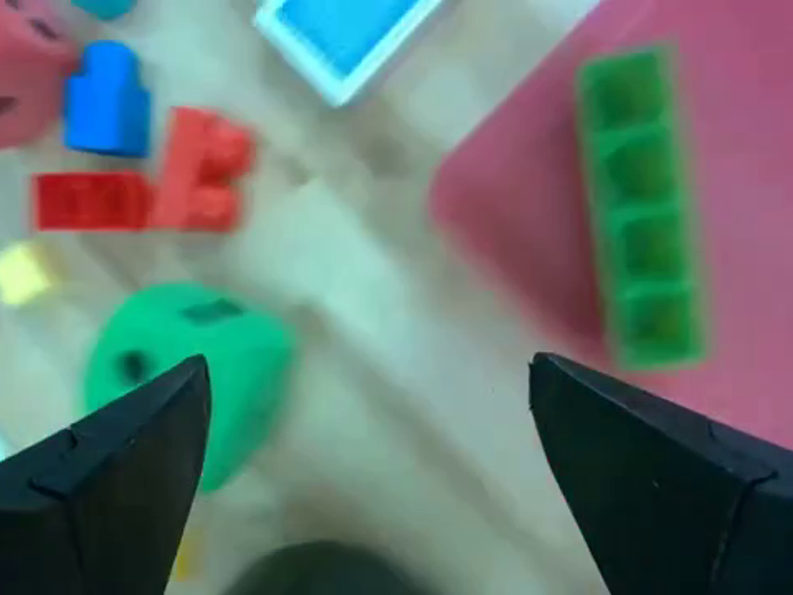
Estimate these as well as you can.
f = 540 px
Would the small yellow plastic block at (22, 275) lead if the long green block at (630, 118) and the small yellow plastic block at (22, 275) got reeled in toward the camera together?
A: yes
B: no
B
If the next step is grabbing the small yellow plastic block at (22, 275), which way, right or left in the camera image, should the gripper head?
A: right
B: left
B
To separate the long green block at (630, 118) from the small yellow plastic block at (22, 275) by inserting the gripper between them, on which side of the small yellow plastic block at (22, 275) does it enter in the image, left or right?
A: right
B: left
A
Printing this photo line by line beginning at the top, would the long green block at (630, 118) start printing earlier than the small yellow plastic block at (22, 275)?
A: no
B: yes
B
